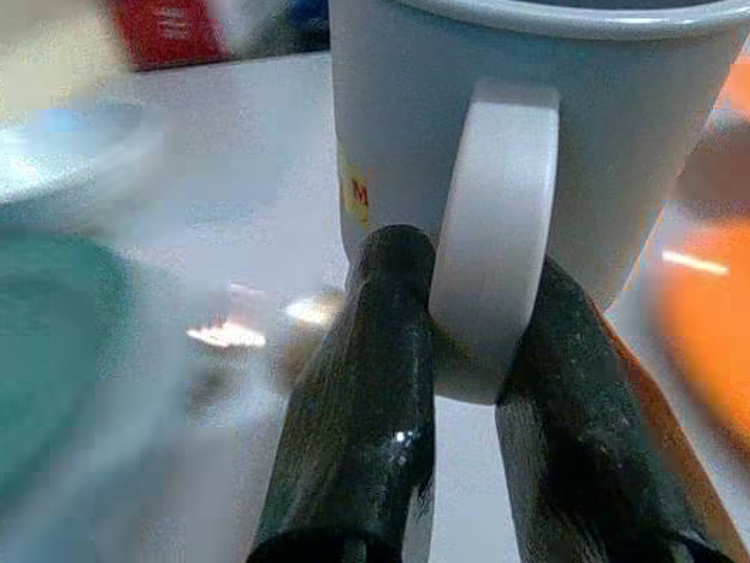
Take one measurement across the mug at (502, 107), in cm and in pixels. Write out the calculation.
Actual span ≈ 7.4 cm
Opposite edges: (331, 9), (664, 200)
Span in the image = √((664 − 331)² + (200 − 9)²) = 384 px
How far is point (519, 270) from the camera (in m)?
0.065
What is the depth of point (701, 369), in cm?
23.7
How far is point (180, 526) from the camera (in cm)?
21.4
